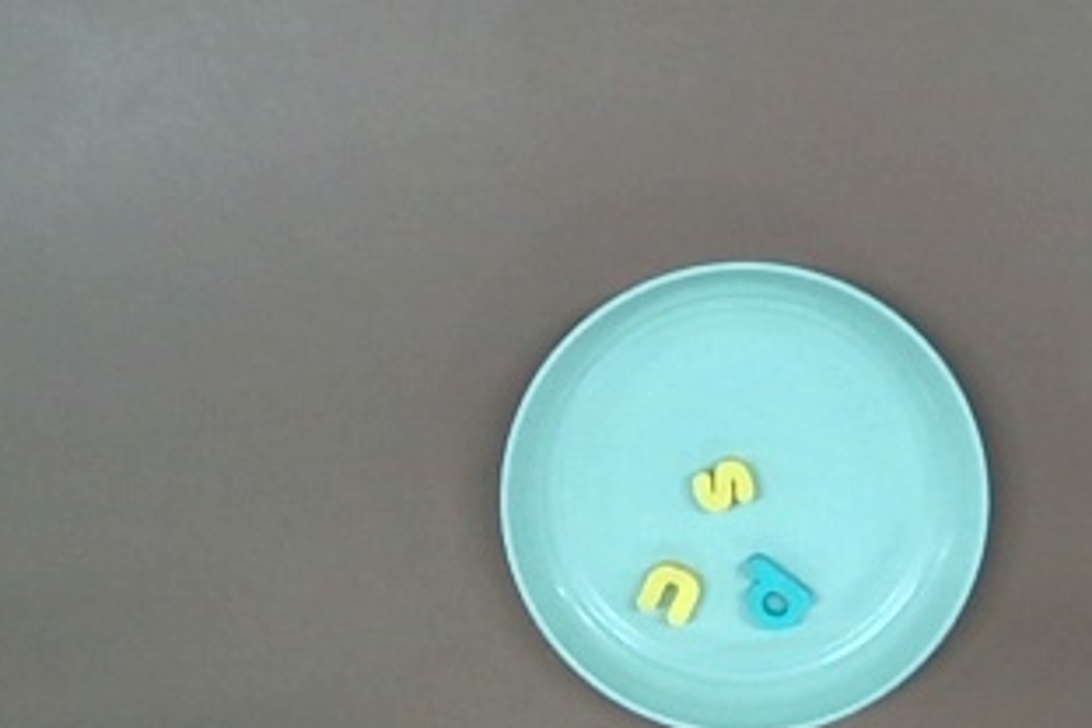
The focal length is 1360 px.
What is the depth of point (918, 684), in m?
0.585
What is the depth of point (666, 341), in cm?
55.8
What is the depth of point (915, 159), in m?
0.551
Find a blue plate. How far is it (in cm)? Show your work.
Position in the image: (813, 586)
Edge pixels: (502, 500), (988, 500)
Size in the image = 988 − 502 = 486 px
Physical size ≈ 19.9 cm
Distance from the camera = focal length × physical size / size in the image = 1360 × 19.9 / 486 = 55.7 cm
